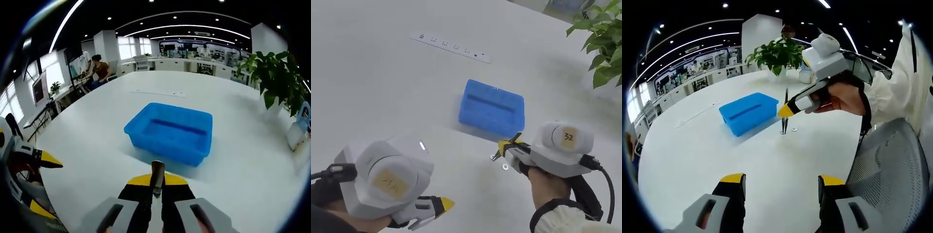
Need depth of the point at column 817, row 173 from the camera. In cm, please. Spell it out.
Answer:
nineteen centimetres
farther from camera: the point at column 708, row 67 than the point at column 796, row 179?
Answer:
yep
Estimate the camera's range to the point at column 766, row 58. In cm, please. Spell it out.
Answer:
fifty-three centimetres
